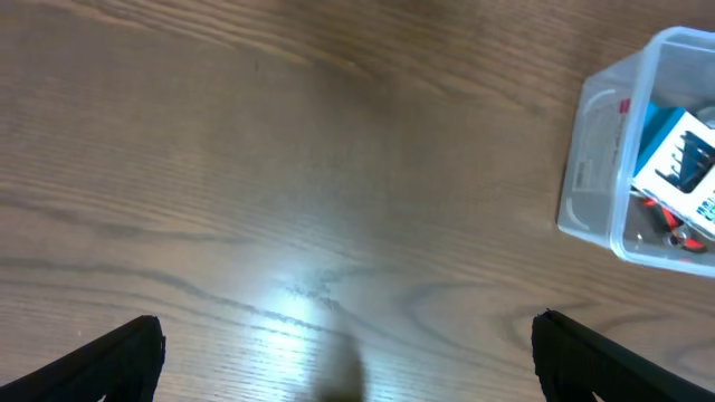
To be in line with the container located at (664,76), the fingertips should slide 29.4 cm right.
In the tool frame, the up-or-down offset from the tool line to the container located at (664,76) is 3.2 cm up.
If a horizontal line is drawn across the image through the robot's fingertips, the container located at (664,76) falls above it.
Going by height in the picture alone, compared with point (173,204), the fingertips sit lower.
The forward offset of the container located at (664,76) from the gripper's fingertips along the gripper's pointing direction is 29.8 cm.
